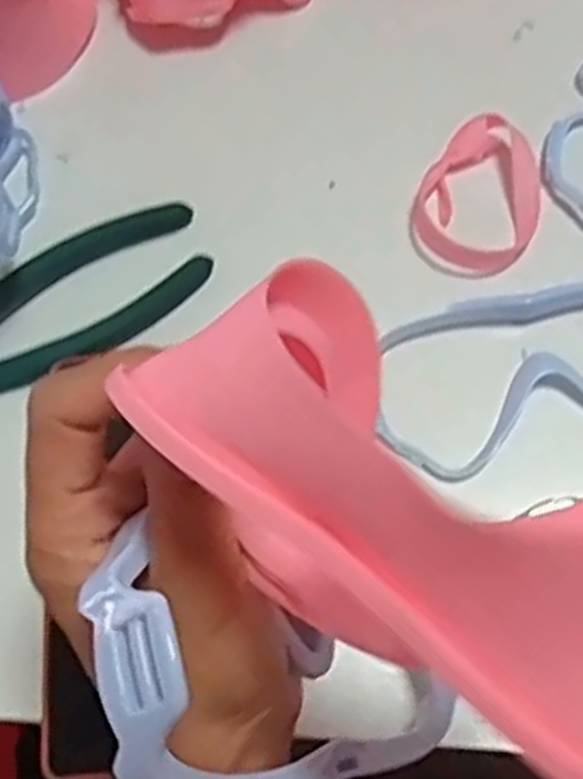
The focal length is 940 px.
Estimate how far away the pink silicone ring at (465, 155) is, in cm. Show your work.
Opposite edges: (481, 113), (481, 276)
Physical size ~ 7.2 cm
Apparent size = 276 - 113 = 163 px
Distance = focal length * physical size / apparent size = 940 * 7.2 / 163 = 41.5 cm
